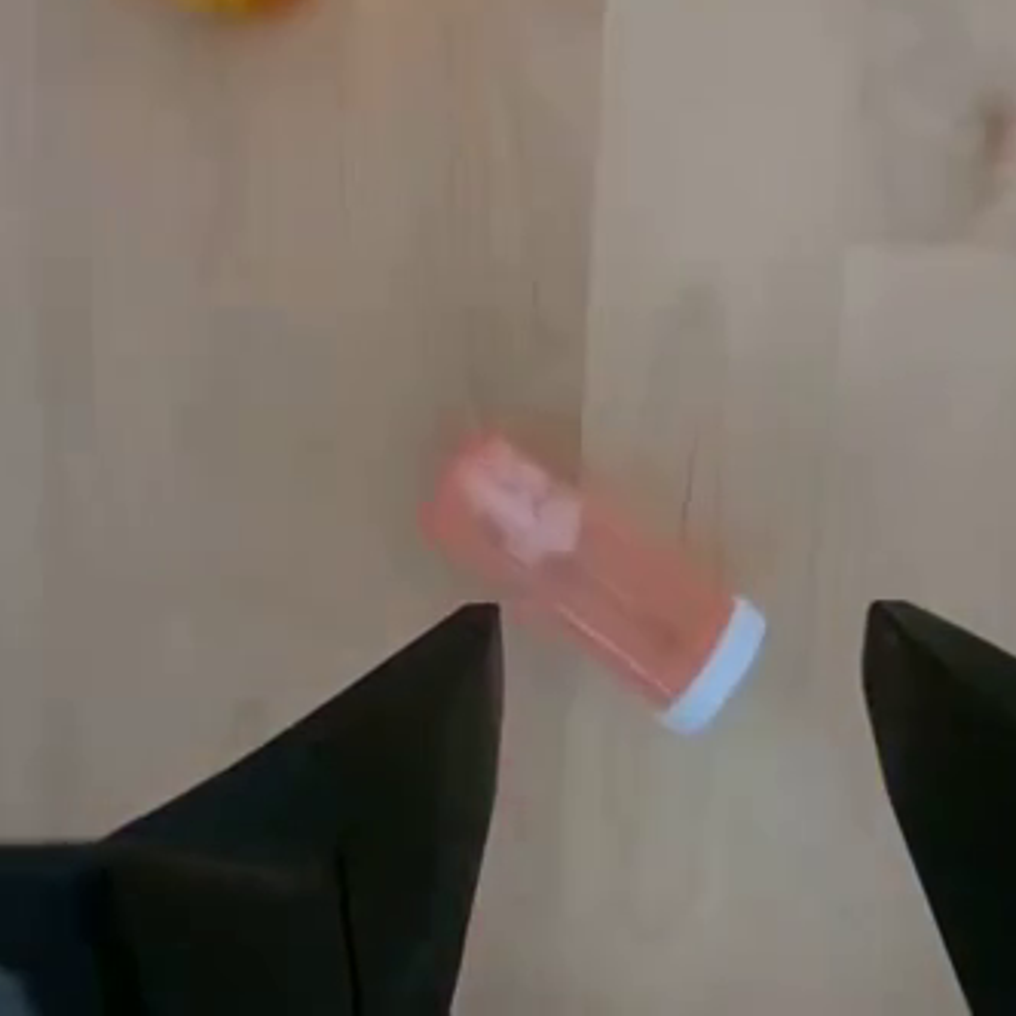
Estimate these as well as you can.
Distance (the slim pink translucent plastic bottle at (543, 540), the white cap at (708, 693)): 0.04 metres
the slim pink translucent plastic bottle depth value: 0.18 metres
the slim pink translucent plastic bottle maximum length: 0.07 metres
the slim pink translucent plastic bottle grip opening: 0.02 metres
